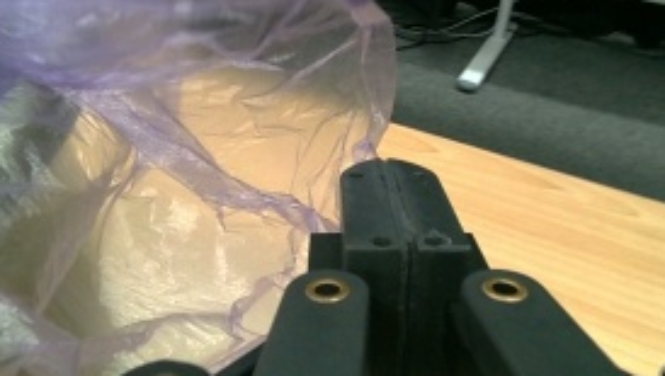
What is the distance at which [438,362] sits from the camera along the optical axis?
3.24 inches

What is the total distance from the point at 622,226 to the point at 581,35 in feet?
6.011

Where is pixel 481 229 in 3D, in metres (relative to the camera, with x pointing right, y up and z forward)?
(0.097, -0.026, 0.342)

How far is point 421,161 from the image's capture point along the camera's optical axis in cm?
39.3

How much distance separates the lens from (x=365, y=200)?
0.322ft

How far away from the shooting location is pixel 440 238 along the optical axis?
0.083m

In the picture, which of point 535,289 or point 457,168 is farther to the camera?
point 457,168

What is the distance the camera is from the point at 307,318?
0.066 meters

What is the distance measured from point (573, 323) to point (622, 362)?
9.96 inches

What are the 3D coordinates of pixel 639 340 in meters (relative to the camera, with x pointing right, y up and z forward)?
(0.164, -0.082, 0.283)

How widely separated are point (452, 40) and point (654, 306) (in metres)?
1.719

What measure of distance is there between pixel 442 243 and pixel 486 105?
5.217ft

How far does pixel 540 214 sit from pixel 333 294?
0.312m

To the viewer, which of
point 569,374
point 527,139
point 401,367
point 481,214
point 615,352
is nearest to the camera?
point 569,374

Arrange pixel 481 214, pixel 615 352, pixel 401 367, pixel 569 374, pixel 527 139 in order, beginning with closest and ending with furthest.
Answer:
pixel 569 374 → pixel 401 367 → pixel 615 352 → pixel 481 214 → pixel 527 139

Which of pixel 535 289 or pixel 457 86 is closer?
pixel 535 289

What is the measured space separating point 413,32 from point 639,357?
5.798 feet

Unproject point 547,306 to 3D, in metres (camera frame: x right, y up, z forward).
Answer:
(0.027, -0.015, 0.068)

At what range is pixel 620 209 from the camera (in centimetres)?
35.7

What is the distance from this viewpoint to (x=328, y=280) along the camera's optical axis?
0.074m

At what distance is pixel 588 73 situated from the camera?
1724 mm

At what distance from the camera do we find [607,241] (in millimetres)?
336

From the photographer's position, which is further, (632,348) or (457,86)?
(457,86)
